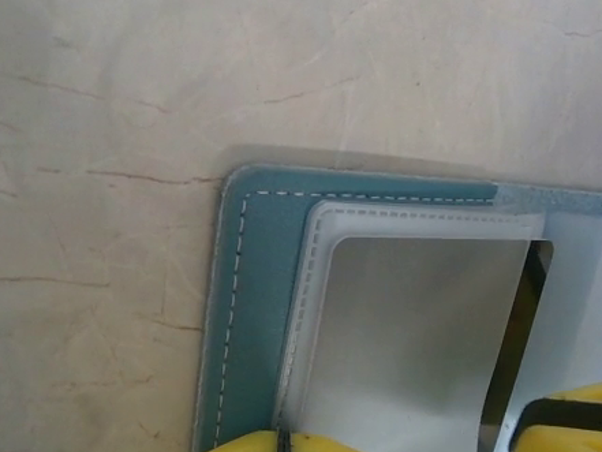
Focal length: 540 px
(1) Give the depth of the silver-grey credit card located at 411,328 relative to the camera. (Unit: millimetres) Just the number.
Solution: 103
(2) Give the depth of the point at 66,363 relative to the camera. (Unit: millimetres) Just the number.
Solution: 71
(3) Looking at this photo, would you say the point at 590,32 is nearer to the camera than the point at 52,165? True or false?
Solution: false
